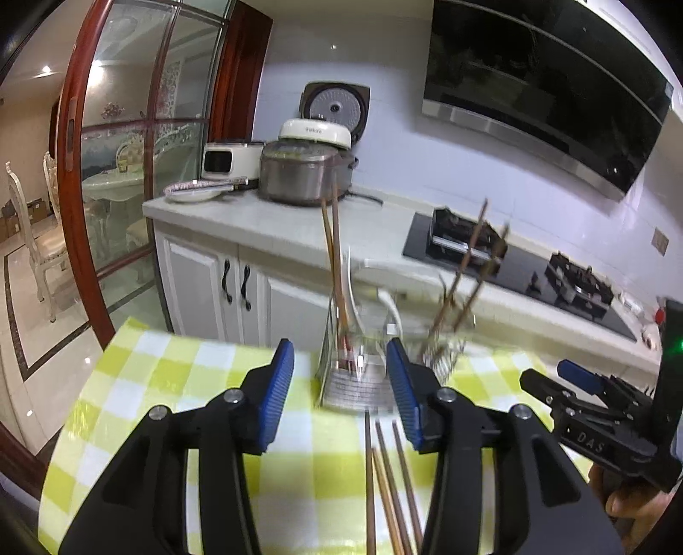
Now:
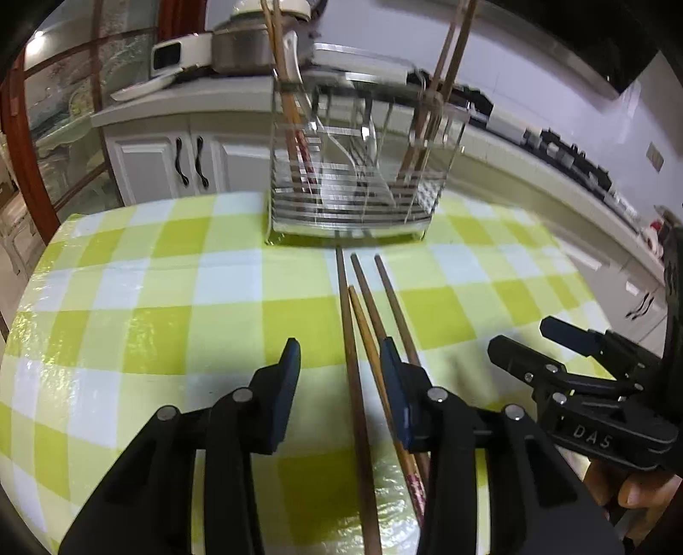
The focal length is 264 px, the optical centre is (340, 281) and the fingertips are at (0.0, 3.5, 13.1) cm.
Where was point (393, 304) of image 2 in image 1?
[402, 461]
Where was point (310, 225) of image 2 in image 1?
[350, 405]
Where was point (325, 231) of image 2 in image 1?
[360, 408]
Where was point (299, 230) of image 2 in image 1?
[341, 406]
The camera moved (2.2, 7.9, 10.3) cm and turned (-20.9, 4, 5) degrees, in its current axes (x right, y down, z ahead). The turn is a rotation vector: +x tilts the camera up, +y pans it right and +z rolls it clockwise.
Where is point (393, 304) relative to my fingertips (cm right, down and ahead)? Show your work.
Match in image 1: (402, 461)
Lens distortion: too large to triangulate
Estimated depth ≈ 21.1 cm
Right of the camera = (x − centre x) × depth ÷ focal length = (393 − 340) × 21.1 ÷ 264 = 4.2 cm
Down from the camera = (y − centre y) × depth ÷ focal length = (304 − 281) × 21.1 ÷ 264 = 1.8 cm
From the fingertips = (right, down, depth) − fingertips = (4.2, 1.8, 21.1) − (0.0, 3.5, 13.1) = (4.2, -1.7, 8.0) cm
Between the fingers? no
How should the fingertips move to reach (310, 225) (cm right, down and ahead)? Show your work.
Match in image 1: (350, 405)
Lens distortion: too large to triangulate
Estimated depth ≈ 21.5 cm
Right of the camera = (x − centre x) × depth ÷ focal length = (310 − 340) × 21.5 ÷ 264 = -2.4 cm
Down from the camera = (y − centre y) × depth ÷ focal length = (225 − 281) × 21.5 ÷ 264 = -4.6 cm
From the fingertips = (right, down, depth) − fingertips = (-2.4, -4.6, 21.5) − (0.0, 3.5, 13.1) = (-2.4, -8.1, 8.4) cm
Between the fingers? no
